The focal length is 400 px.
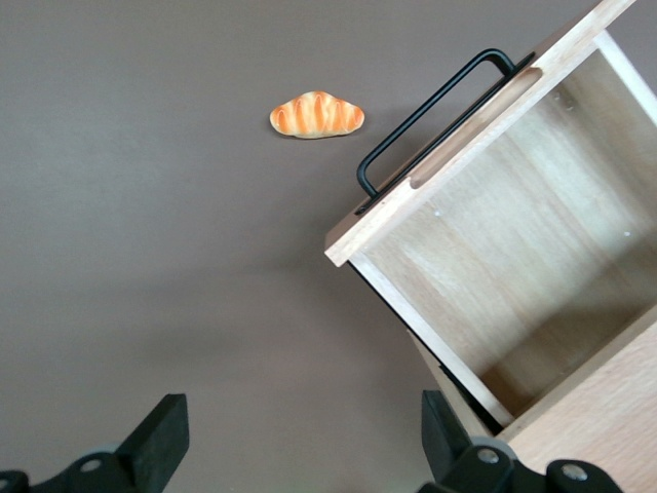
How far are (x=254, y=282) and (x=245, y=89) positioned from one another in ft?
0.95

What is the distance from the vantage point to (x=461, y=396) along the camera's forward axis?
0.40 metres

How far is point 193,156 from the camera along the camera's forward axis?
596 mm

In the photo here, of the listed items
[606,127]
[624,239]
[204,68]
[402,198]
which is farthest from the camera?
[204,68]

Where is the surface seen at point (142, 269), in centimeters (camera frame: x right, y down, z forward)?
(-29.6, 2.7, 61.9)

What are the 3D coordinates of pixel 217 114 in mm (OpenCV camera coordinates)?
(-170, -204, 587)

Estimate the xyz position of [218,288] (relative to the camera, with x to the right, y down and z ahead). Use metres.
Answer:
(-0.179, 0.056, 0.626)

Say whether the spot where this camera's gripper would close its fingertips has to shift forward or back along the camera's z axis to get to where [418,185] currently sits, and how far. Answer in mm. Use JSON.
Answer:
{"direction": "forward", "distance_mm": 147}

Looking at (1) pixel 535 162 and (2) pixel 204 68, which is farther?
(2) pixel 204 68

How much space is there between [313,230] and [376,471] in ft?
1.41

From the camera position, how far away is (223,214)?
0.61 m

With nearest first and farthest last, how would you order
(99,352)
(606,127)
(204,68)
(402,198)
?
(402,198), (606,127), (204,68), (99,352)

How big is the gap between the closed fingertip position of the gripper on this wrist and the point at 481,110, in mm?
266

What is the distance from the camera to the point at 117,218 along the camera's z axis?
0.61 metres

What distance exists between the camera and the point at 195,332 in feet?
2.09

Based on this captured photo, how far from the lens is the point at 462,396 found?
1.301ft

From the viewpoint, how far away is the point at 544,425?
0.32 metres

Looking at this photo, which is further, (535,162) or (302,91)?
(302,91)

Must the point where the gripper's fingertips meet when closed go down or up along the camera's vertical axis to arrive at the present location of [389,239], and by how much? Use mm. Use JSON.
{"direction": "up", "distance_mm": 66}

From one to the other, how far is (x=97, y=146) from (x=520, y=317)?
62.2cm

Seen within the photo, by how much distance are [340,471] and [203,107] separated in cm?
63.1

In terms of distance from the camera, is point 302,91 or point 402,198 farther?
point 302,91

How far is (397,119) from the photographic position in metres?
0.60

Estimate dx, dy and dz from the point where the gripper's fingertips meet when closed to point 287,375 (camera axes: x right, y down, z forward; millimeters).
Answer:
(-59, 149, 487)

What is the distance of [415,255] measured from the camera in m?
0.42

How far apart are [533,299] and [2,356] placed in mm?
780

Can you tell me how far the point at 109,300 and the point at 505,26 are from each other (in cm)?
73.2
